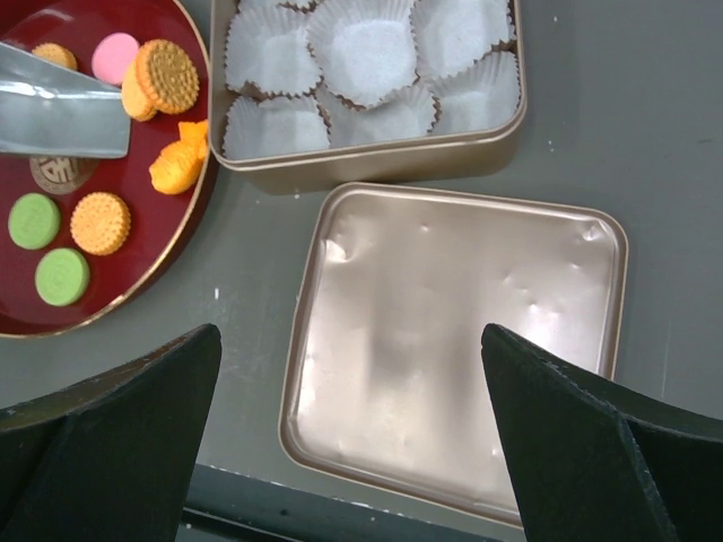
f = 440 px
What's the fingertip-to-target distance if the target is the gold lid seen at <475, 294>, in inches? 5.7
